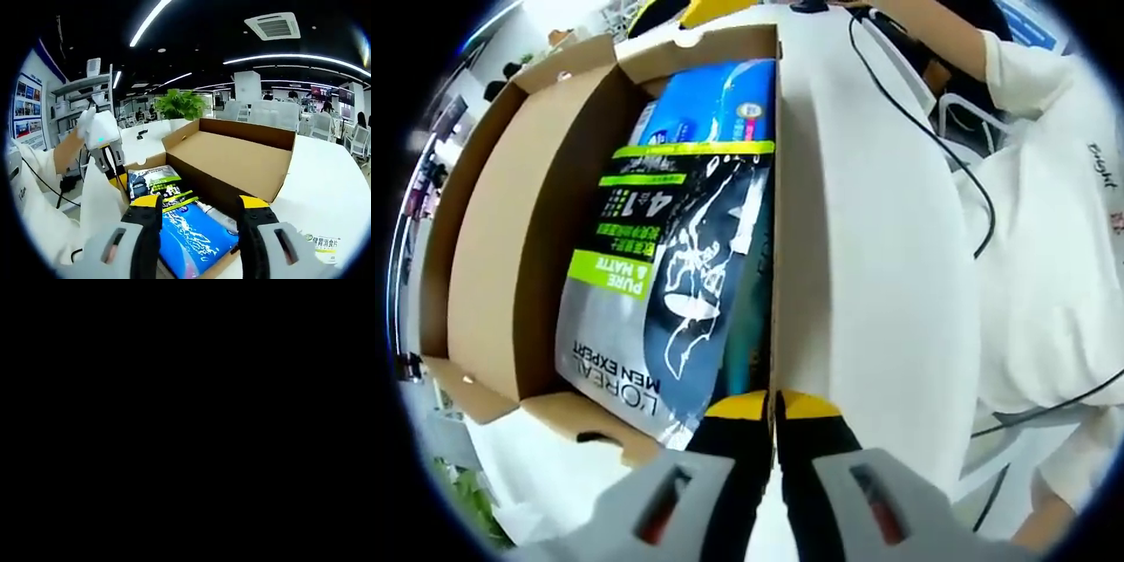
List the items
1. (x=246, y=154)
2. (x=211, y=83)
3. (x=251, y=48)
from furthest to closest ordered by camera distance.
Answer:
(x=211, y=83) → (x=251, y=48) → (x=246, y=154)

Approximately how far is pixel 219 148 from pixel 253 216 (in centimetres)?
22.1

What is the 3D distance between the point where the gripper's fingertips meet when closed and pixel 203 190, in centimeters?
12.0

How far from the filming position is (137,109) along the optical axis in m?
4.992

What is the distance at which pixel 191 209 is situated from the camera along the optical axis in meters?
0.178

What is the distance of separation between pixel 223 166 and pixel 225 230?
4.66 inches

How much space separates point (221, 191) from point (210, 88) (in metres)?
5.323

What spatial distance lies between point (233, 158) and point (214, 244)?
0.166 metres

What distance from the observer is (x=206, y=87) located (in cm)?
493.4

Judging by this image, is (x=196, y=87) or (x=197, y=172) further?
(x=196, y=87)

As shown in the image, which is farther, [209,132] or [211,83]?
[211,83]

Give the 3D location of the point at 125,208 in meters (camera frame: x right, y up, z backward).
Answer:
(-0.176, -0.167, -0.236)

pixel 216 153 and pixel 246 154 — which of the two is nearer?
pixel 246 154

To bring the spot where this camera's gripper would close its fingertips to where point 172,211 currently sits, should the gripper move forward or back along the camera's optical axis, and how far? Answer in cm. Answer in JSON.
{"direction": "forward", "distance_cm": 4.4}

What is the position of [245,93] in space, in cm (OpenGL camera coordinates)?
(219.1, 205.3, -461.8)

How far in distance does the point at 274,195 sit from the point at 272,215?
0.304 ft

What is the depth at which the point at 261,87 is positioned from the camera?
4.453m

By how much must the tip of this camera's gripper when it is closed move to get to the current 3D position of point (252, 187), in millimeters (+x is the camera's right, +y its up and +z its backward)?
(77, -14, -34)

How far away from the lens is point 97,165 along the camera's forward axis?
0.202 m

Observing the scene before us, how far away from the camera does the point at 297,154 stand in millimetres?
412

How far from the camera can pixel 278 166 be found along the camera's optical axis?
0.179 m

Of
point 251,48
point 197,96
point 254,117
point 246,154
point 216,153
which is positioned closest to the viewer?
point 246,154

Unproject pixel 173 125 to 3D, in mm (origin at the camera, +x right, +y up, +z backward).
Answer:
(-142, 111, -803)

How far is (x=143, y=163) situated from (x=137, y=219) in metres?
0.253

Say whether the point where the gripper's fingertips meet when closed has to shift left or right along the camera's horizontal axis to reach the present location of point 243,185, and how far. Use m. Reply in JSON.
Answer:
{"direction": "right", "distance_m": 0.064}

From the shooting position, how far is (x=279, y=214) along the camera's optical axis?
18.0 centimetres

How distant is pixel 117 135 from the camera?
191 mm
